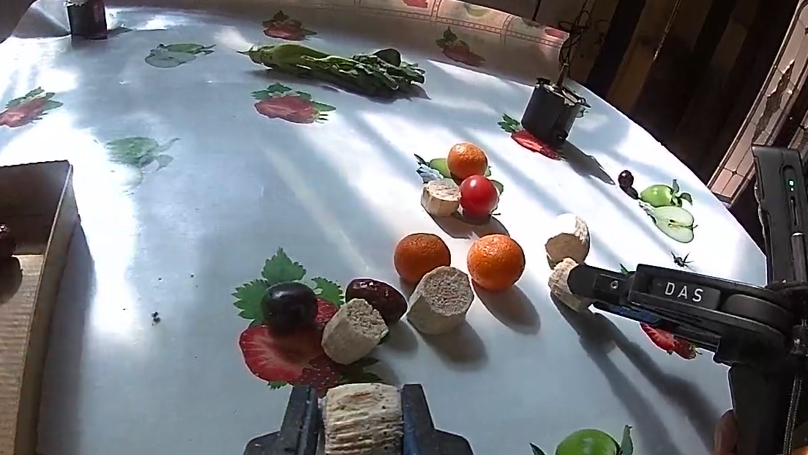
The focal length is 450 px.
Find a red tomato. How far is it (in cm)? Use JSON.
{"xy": [479, 195], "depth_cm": 30.5}
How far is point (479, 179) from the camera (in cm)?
31.0
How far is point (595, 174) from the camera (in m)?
0.435
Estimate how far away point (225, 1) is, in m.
0.556
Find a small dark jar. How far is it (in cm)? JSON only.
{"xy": [87, 6], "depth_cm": 45.1}
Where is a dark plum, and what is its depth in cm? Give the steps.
Position in the image: (288, 305)
Opposite edges: (261, 307), (316, 307)
Size in pixels = 316 - 261 = 55 px
Real size ≈ 2.6 cm
Distance = focal length × real size / size in pixels = 450 × 2.6 / 55 = 21.3 cm
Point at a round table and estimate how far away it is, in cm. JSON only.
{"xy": [184, 197], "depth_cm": 27.4}
